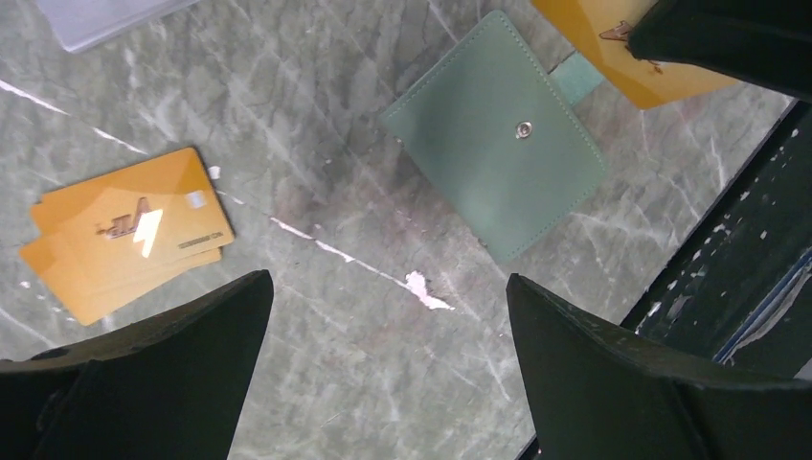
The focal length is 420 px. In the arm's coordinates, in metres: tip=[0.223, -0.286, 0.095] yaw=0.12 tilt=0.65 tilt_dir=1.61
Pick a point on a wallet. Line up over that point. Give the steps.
Wallet: at (497, 143)
Spot straight below the gripper: (385, 226)
Gap right in the picture ≈ 0.057 m
Gap up in the picture ≈ 0.047 m
Picture right, in the arm's axes = (cos(yaw), sin(yaw)) = (cos(0.12), sin(0.12)) = (0.993, 0.120)
Picture up, in the arm's axes = (-sin(yaw), cos(yaw)) = (-0.120, 0.993)
Move = gap right * picture right + gap up * picture up = 0.057 * (0.993, 0.120) + 0.047 * (-0.120, 0.993) = (0.051, 0.054) m
New position = tip + move = (0.223, -0.286) + (0.051, 0.054) = (0.274, -0.232) m
Distance to move = sqrt(0.051^2 + 0.054^2) = 0.074 m
Already lined up (within 0.02 m)? 0.074 >= 0.02, so no
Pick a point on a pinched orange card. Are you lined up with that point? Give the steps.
Pinched orange card: at (596, 23)
Spot straight below the gripper: (385, 226)
Gap right in the picture ≈ 0.098 m
Gap up in the picture ≈ 0.102 m
Picture right, in the arm's axes = (cos(yaw), sin(yaw)) = (cos(0.12), sin(0.12)) = (0.993, 0.120)
Picture up, in the arm's axes = (-sin(yaw), cos(yaw)) = (-0.120, 0.993)
Move = gap right * picture right + gap up * picture up = 0.098 * (0.993, 0.120) + 0.102 * (-0.120, 0.993) = (0.085, 0.113) m
New position = tip + move = (0.223, -0.286) + (0.085, 0.113) = (0.308, -0.173) m
Distance to move = sqrt(0.085^2 + 0.113^2) = 0.141 m
Lined up (within 0.02 m)? 0.141 >= 0.02, so no
